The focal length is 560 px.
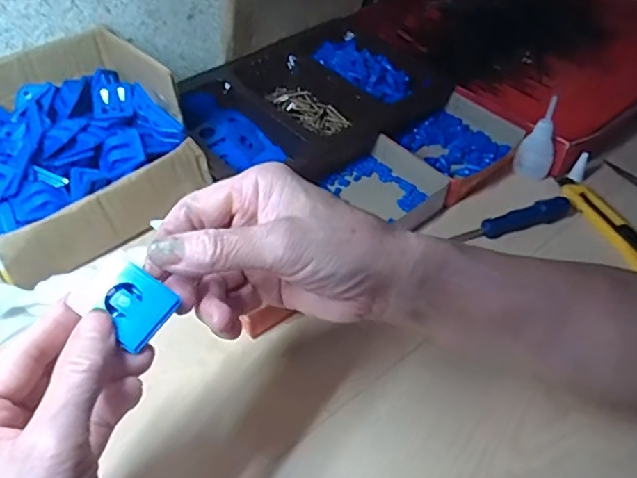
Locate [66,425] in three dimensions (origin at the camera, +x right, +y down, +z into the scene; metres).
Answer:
(-0.100, 0.074, 0.222)

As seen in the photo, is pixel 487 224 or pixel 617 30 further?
pixel 617 30

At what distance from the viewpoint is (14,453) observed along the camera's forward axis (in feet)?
0.70

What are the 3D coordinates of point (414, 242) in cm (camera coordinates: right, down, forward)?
(5.1, 0.2, 29.4)

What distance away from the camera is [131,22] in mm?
552

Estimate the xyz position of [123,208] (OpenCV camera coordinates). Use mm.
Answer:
(-169, -26, 484)

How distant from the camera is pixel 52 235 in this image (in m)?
0.46

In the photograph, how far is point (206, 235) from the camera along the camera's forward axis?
10.84 inches

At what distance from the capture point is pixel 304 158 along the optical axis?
1.885ft

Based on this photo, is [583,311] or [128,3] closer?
[583,311]

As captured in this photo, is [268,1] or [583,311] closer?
[583,311]

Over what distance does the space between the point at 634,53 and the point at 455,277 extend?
0.59 meters

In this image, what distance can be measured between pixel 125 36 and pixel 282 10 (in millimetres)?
187

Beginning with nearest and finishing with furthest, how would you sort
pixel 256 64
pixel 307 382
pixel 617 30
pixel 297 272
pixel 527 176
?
pixel 297 272 < pixel 307 382 < pixel 527 176 < pixel 256 64 < pixel 617 30

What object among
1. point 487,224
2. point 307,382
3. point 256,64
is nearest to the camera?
point 307,382

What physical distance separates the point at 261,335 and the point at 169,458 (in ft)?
0.36

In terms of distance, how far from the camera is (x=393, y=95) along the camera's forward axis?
2.039 feet

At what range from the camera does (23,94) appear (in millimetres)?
498

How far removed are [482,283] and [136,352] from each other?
0.610 feet

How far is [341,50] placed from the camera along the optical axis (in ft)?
2.20

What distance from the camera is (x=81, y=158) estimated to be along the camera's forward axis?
1.563ft

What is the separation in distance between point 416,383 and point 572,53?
532 mm

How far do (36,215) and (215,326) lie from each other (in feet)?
0.81
